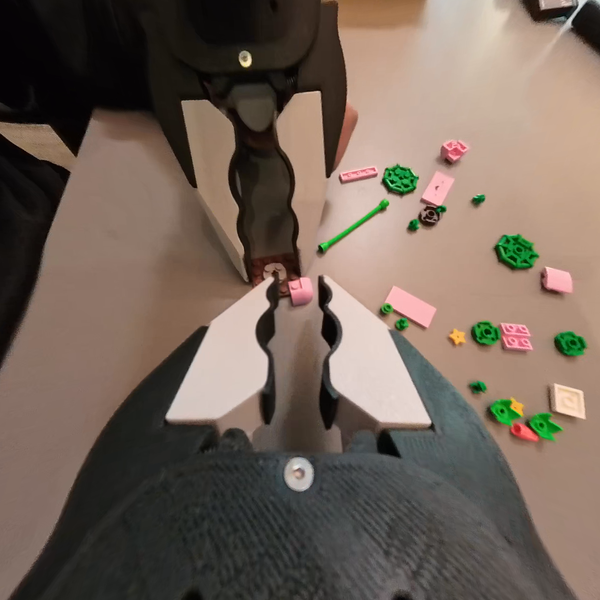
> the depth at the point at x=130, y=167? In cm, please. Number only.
21.2
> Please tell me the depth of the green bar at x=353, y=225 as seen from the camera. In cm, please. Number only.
19.2
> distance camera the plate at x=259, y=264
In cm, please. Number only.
18.3
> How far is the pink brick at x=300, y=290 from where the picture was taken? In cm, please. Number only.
17.1
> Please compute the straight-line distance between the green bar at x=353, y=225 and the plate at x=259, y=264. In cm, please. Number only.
7.8
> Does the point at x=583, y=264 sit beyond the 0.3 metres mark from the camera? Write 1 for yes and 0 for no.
0
